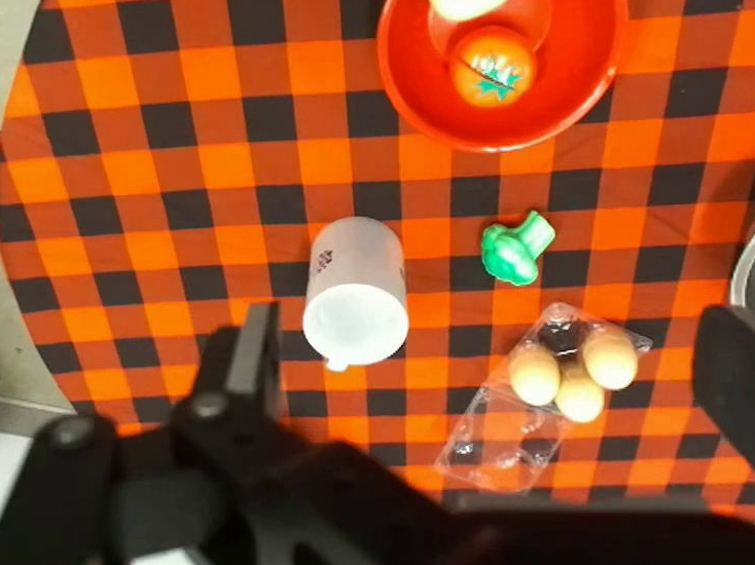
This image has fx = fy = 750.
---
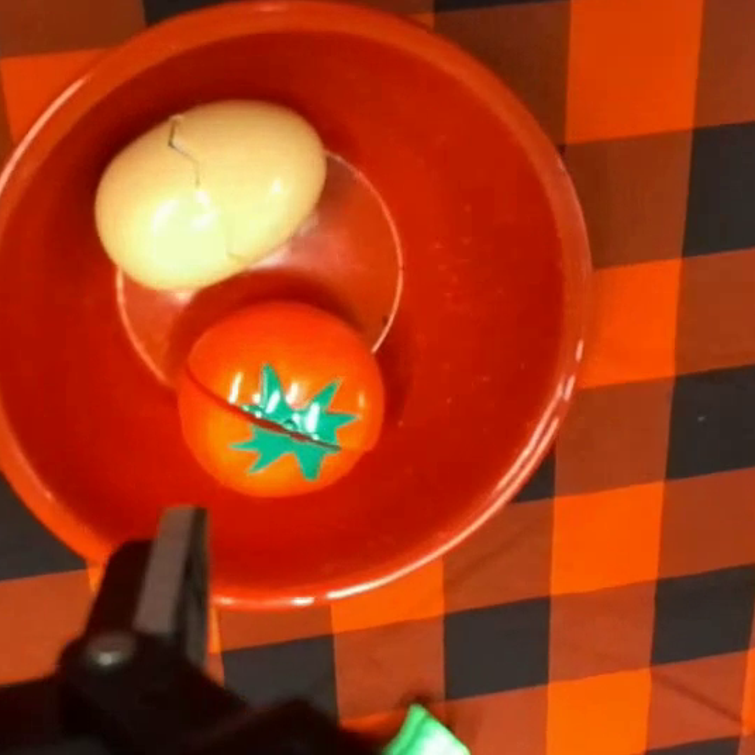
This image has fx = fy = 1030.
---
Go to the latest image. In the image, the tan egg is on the left.
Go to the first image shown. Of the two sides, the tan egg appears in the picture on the right.
